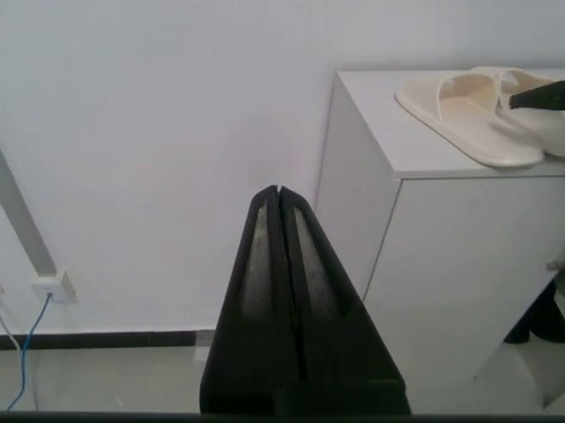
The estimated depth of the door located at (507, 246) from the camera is 0.429 m.
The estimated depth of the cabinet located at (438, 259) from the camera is 0.426 m.
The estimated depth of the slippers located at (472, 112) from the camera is 0.417 m.
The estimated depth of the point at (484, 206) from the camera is 0.385 m.
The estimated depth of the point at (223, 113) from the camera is 0.549 m.
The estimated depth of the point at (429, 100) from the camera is 0.401 m.
